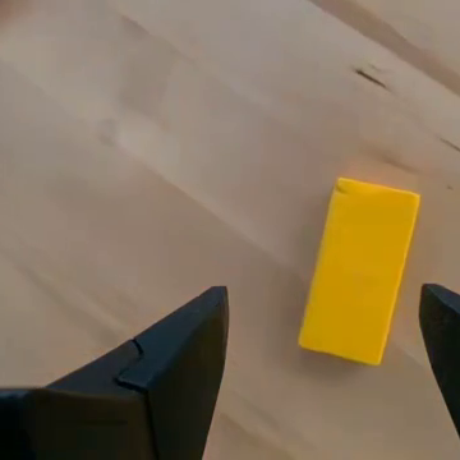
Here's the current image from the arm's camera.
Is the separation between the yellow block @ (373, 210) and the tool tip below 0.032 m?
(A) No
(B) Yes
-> (A) No
